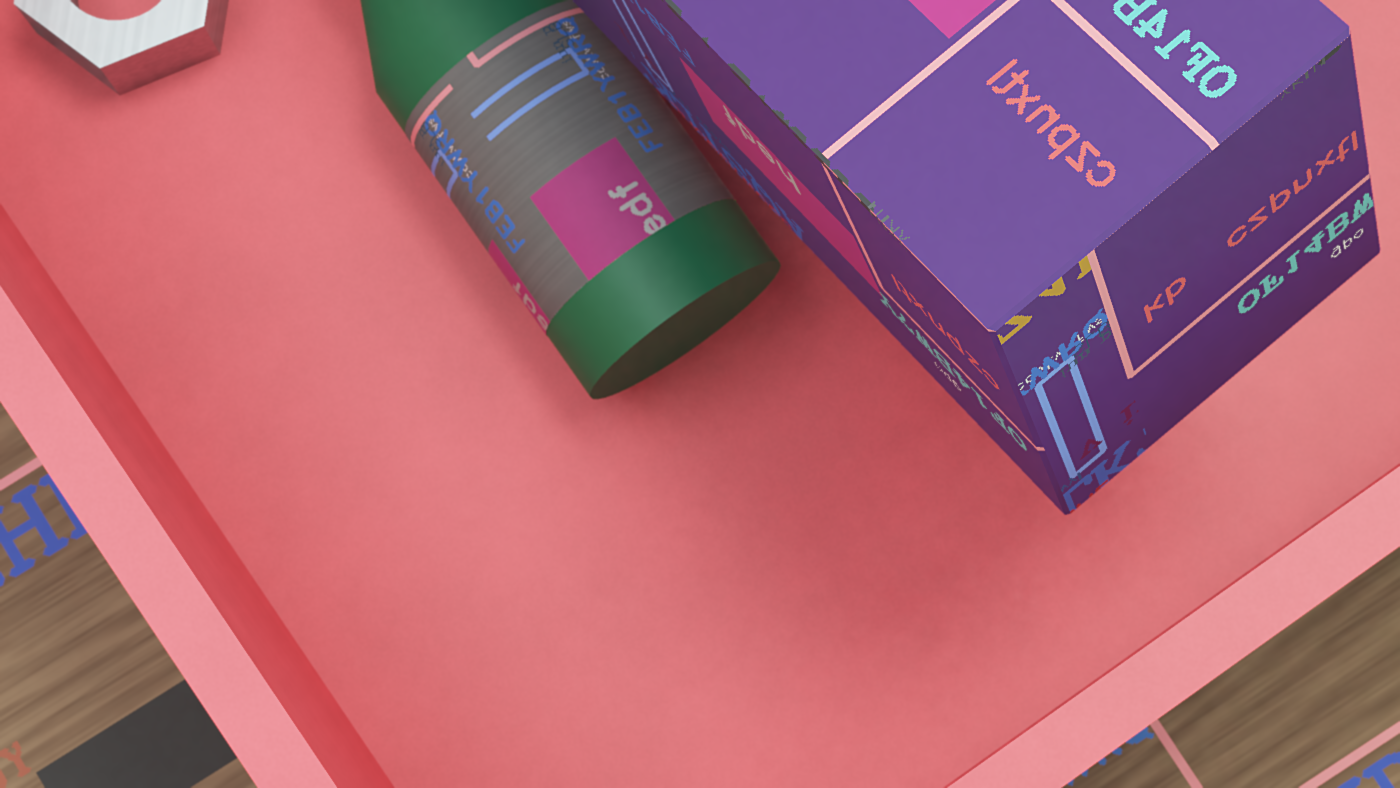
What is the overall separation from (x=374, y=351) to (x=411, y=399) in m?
0.013

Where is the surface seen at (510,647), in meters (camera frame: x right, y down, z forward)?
(-0.038, 0.050, 0.594)

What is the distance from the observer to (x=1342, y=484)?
1.964 ft

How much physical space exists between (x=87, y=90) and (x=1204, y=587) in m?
0.249

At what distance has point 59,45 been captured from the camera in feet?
1.996

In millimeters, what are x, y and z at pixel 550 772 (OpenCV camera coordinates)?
(-30, 75, 590)

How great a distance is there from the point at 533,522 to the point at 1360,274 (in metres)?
0.175

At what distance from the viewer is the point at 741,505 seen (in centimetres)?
59.9

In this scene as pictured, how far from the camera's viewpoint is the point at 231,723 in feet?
1.560

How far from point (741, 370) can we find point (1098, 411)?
0.138 m

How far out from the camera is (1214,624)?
1.564 feet

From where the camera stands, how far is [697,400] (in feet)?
1.977

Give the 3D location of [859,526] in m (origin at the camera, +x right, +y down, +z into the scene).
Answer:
(0.032, 0.027, 0.598)

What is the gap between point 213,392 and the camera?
0.604 metres

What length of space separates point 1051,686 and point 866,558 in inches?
1.75

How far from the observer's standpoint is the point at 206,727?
1.952ft

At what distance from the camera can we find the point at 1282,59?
442 millimetres

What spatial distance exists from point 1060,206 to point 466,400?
19.3 cm
